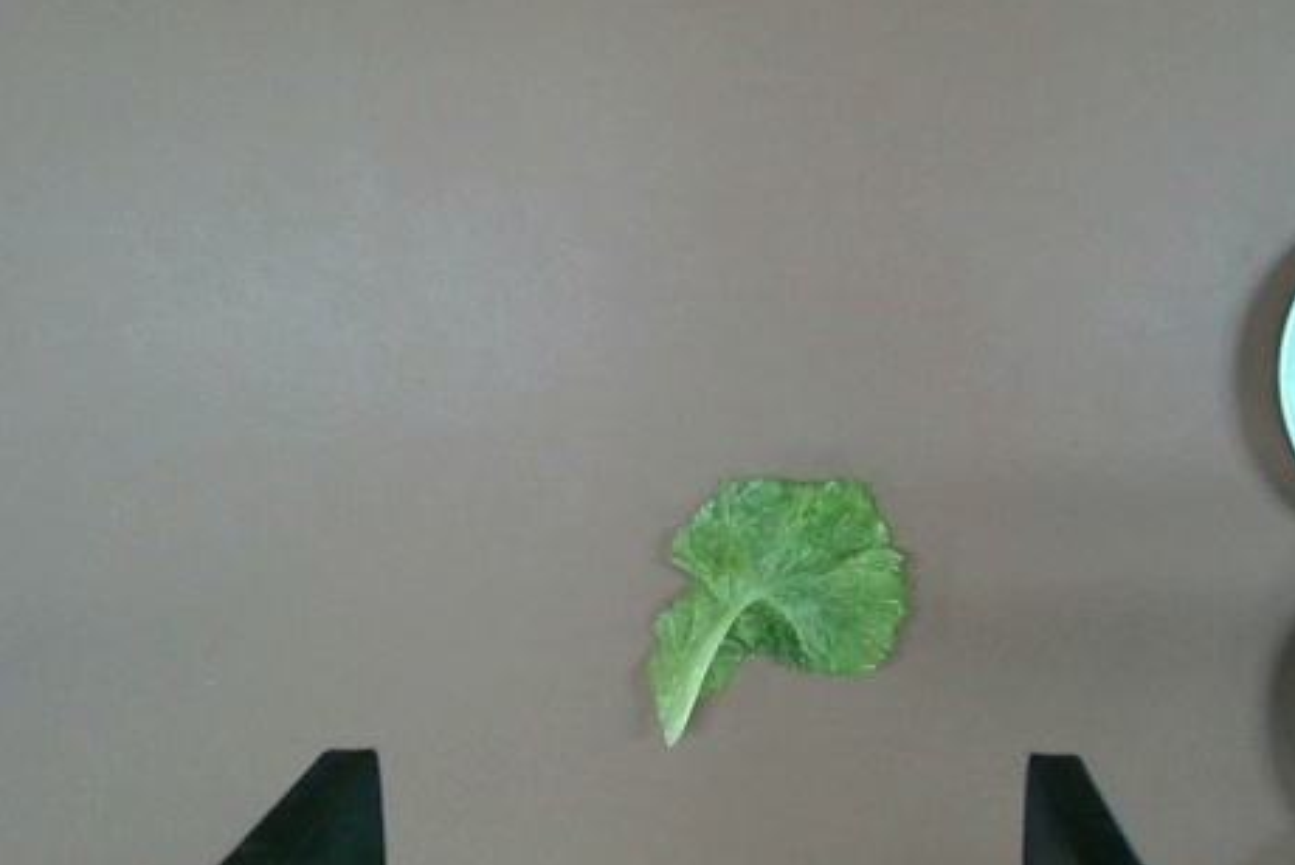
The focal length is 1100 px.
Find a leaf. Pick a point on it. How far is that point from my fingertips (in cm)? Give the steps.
Where the fingertips would meet: at (703, 816), depth ≈ 16.4 cm
Leaf: at (798, 567), depth ≈ 61.0 cm
Ahead = object depth − fingertip depth = 61.0 − 16.4 = 44.6 cm
Right of the fingertips ≈ 2.5 cm
Down from the fingertips ≈ 2.9 cm
Straight-line distance = √(ahead² + right² + down²) = √(44.6² + 2.5² + 2.9²) = 44.8 cm
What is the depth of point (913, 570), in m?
0.625
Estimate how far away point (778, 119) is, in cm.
61.7
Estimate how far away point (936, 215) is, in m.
0.621
